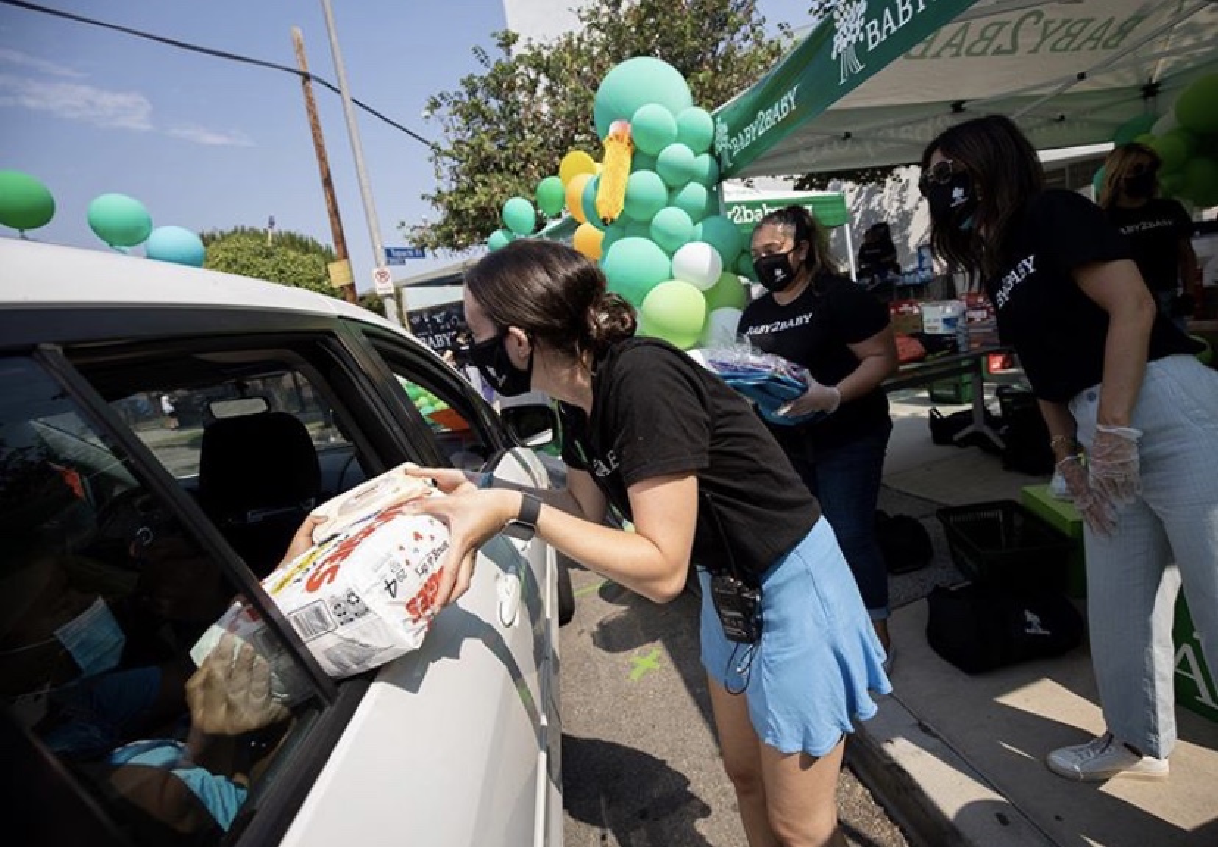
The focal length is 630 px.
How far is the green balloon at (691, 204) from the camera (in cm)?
443.0
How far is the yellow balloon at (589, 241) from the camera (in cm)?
530.9
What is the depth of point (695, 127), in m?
4.297
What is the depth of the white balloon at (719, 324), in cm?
411.7
